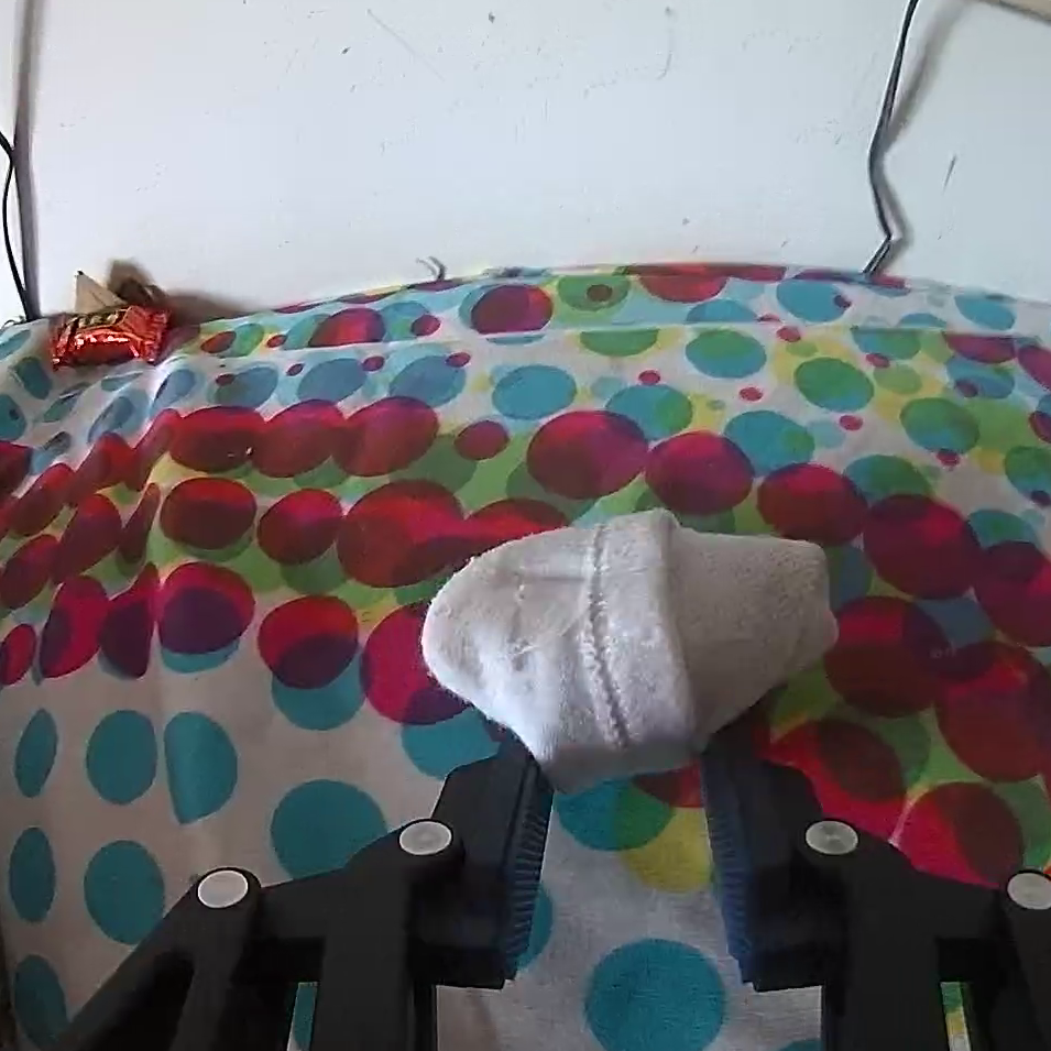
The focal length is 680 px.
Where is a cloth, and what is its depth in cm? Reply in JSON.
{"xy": [614, 643], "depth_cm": 9.9}
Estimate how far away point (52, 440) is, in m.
0.207
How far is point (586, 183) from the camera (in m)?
0.234
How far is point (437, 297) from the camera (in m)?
0.237
